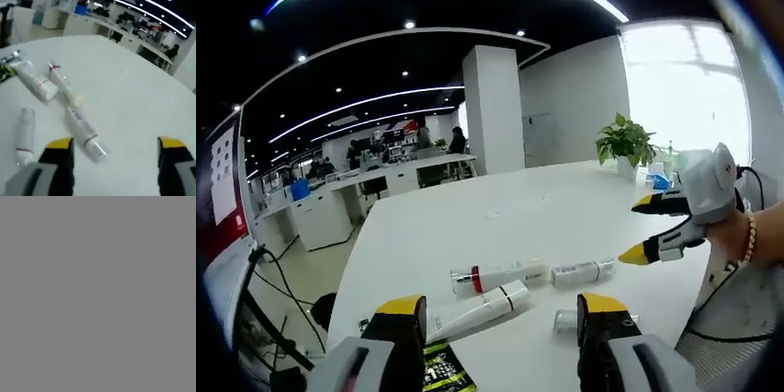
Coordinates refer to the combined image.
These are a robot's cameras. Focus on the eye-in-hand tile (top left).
<question>What distance is the white bench at x=132, y=105 from the camera at? Reply in plain English.</question>
<answer>The white bench at x=132, y=105 lies at roughly 35.1 cm from the camera.</answer>
<question>does the camera sit more than 200 cm from the point at x=161, y=27
Write 1 for yes and 0 for no.</question>
<answer>1</answer>
<question>In this picture, how far from the camera is the point at x=190, y=21? Reply in plain English.</question>
<answer>The distance between the camera and the point at x=190, y=21 comes out to 256.8 cm.</answer>
<question>How far is the white bench at x=132, y=105 from the point at x=190, y=21? Reply in plain English.</question>
<answer>The vector from the white bench at x=132, y=105 to the point at x=190, y=21 has a length of 508.9 cm.</answer>
<question>I want to know how far the point at x=189, y=38 is from the camera. Reply in plain English.</question>
<answer>From the lens, the point at x=189, y=38 is about 185.9 cm away.</answer>
<question>From the camera's viewpoint, is the point at x=142, y=85 closer in than the point at x=100, y=79? Write 1 for yes and 0 for no.</question>
<answer>0</answer>
<question>Checking: how far is the point at x=151, y=150 from my camera right now? Reply in plain English.</question>
<answer>The point at x=151, y=150 has a depth from the camera of 23.9 cm.</answer>
